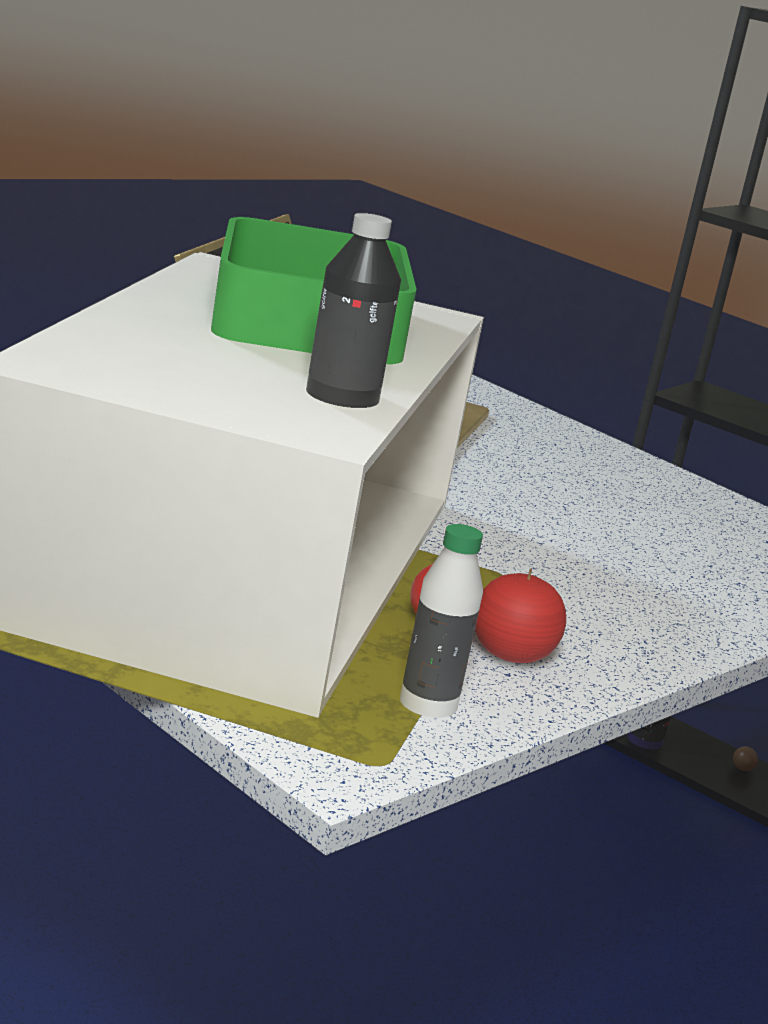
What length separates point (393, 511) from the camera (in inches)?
64.79

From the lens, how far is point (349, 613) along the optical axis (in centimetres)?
139.9

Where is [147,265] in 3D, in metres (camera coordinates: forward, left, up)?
(5.357, 0.808, 0.842)

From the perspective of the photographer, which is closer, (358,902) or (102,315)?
(102,315)

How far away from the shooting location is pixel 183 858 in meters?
2.25

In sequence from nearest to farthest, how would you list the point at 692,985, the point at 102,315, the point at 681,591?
1. the point at 102,315
2. the point at 681,591
3. the point at 692,985

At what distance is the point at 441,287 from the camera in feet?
19.06

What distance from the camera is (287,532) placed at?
3.912 feet

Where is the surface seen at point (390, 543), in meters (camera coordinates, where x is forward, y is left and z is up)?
(1.564, -0.006, -0.031)

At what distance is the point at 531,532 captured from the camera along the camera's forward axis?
169.1 cm

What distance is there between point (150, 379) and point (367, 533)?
38.3cm

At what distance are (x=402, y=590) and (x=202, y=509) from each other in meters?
0.34

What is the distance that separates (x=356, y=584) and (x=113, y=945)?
0.84 m

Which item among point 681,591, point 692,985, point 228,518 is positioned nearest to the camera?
point 228,518

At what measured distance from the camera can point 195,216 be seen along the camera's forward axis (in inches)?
244.19

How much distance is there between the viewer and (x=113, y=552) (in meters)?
1.23

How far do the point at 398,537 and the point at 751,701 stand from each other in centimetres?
165.9

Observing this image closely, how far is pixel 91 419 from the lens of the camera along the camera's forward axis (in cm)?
119.9

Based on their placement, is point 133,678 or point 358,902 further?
point 358,902

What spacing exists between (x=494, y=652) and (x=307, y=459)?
30.3 cm

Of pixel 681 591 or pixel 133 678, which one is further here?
pixel 681 591

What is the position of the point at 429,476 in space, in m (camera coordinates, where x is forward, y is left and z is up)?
(1.698, -0.049, 0.038)

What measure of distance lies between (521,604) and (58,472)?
1.343ft
